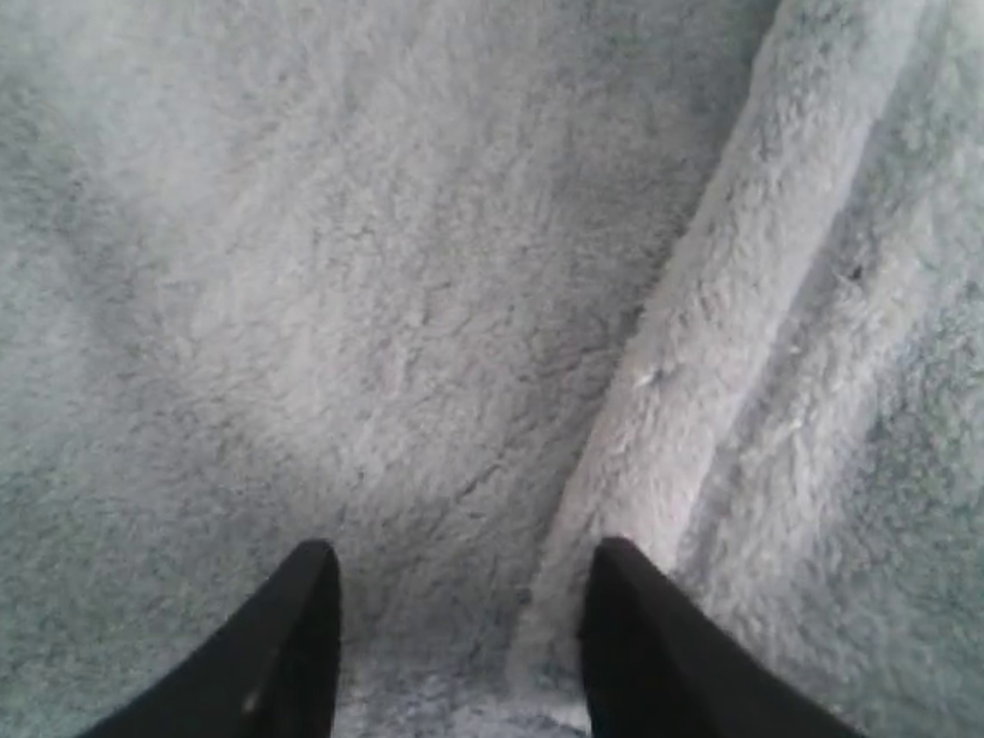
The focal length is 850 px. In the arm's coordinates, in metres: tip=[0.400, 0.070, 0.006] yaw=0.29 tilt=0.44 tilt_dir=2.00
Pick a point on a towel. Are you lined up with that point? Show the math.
Towel: at (454, 288)
Where the gripper would land: (471, 592)
Error right in the picture ≈ -0.005 m
Error up in the picture ≈ 0.047 m
Picture right, in the arm's axes = (cos(yaw), sin(yaw)) = (cos(0.29), sin(0.29)) = (0.958, 0.286)
Picture up, in the arm's axes = (-sin(yaw), cos(yaw)) = (-0.286, 0.958)
Move = error right * picture right + error up * picture up = -0.005 * (0.958, 0.286) + 0.047 * (-0.286, 0.958) = (-0.018, 0.044) m
Goal = tip + move = (0.400, 0.070) + (-0.018, 0.044) = (0.382, 0.114) m
Distance to move = sqrt((-0.018)^2 + 0.044^2) = 0.048 m
Lined up (within 0.02 m)? 0.048 >= 0.02, so no
